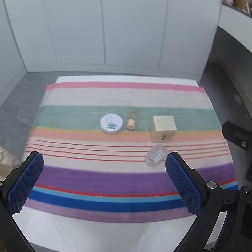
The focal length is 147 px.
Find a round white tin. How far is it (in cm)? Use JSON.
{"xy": [111, 124], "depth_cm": 36.7}
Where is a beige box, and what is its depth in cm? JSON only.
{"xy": [163, 128], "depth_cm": 30.6}
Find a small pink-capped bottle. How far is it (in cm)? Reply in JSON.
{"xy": [132, 118], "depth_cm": 36.8}
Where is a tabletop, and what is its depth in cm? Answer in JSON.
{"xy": [95, 232], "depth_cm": 21.5}
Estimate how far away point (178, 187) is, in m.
0.080
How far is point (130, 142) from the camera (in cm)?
34.7
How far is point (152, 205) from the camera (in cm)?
24.4
